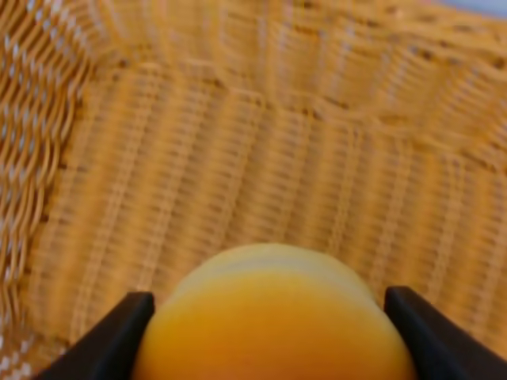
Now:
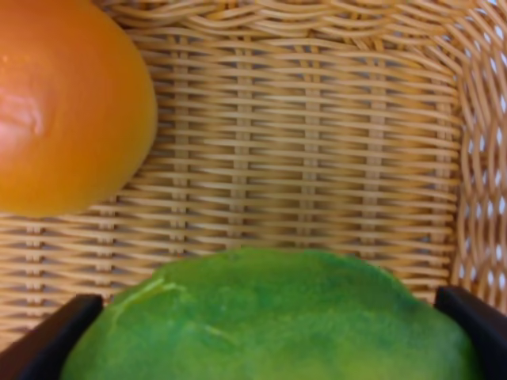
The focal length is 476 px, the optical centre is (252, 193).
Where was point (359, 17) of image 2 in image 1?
[498, 148]
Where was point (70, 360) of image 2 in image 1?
on the gripper
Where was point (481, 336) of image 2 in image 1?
on the gripper
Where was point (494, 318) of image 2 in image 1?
on the gripper
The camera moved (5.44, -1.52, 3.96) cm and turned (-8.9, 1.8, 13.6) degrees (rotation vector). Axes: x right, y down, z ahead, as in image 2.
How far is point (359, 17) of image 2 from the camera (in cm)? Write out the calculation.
Same point in image 1: (498, 148)
Lens distortion: small
Corrected for the turn = (498, 148) rotated by (8.9, -1.8, -13.6) degrees = (461, 17)
Shift in x = 461 - 359 = 102 px
Pixels from centre = 461 - 252 = 209 px
Depth = (focal length × move right - pixels from centre × move ahead) / shift = (476 × 5.44 - 209 × 3.96) / 102 = (2589.44 - 827.64) / 102 = 1761.8 / 102 = 17.3 cm
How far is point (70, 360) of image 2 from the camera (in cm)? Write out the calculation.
Same point in image 1: it moves with the camera, so can't triangulate
Depth by eye ≈ 10.0 cm
